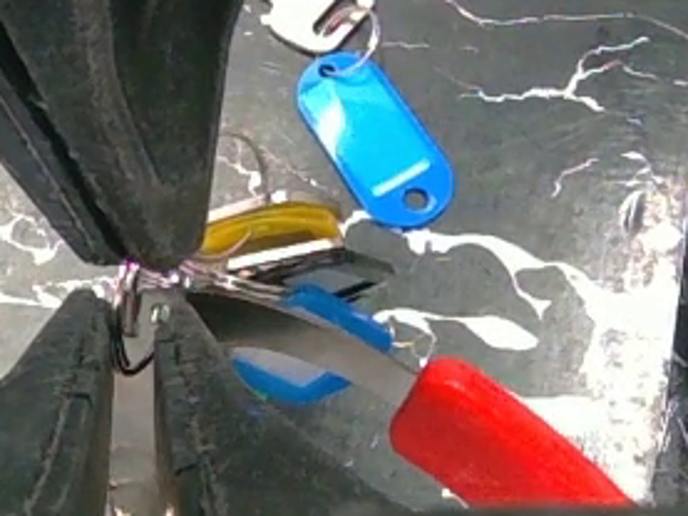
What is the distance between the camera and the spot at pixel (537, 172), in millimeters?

It's roughly 258 millimeters from the lens.

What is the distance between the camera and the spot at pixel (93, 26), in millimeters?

It's roughly 89 millimeters from the lens.

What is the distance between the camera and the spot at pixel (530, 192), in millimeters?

It's roughly 256 millimeters from the lens.

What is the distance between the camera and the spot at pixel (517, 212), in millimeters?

It's roughly 255 millimeters from the lens.

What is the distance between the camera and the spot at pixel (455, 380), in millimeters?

It's roughly 136 millimeters from the lens.

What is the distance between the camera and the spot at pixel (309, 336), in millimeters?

It's roughly 151 millimeters from the lens.

